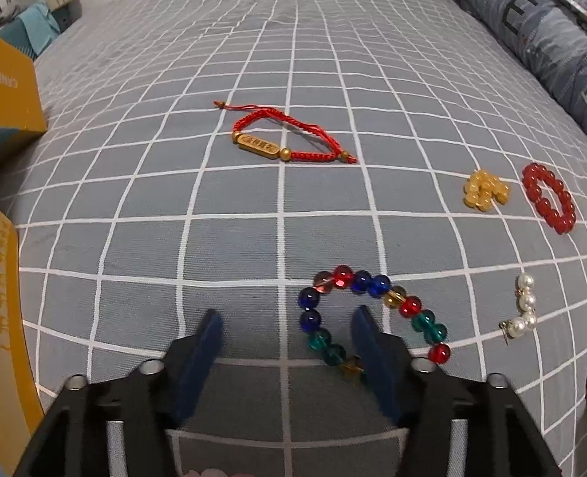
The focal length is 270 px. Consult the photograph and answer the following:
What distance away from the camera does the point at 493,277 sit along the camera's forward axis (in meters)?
0.12

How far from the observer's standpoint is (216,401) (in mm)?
95

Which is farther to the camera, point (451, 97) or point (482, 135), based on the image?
point (451, 97)

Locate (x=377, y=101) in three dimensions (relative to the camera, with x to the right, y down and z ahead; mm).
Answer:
(73, -119, 208)

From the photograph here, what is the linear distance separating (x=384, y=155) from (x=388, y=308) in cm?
10.2

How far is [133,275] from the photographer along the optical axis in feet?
0.39

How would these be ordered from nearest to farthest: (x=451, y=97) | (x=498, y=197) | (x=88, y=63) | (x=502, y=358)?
(x=502, y=358) < (x=498, y=197) < (x=451, y=97) < (x=88, y=63)

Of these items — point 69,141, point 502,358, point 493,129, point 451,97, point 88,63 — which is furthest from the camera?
point 88,63

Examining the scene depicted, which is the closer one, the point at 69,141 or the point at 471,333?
the point at 471,333

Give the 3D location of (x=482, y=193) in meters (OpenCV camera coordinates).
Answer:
(0.129, -0.032, 0.151)

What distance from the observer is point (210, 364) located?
0.09 meters

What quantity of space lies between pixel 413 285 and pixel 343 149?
0.301 feet

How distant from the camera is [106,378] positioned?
95 millimetres

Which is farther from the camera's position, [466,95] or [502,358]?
[466,95]

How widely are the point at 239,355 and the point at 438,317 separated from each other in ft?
0.30

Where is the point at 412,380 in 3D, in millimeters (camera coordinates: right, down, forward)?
(36, 42, 67)

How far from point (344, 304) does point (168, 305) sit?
80mm

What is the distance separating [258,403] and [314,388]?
0.078 ft

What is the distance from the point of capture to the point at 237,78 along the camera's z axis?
0.745 feet

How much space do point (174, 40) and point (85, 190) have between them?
0.34m

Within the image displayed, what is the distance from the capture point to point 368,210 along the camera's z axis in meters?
0.14

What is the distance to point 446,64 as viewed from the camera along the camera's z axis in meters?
0.30

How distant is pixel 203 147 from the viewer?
0.17 meters
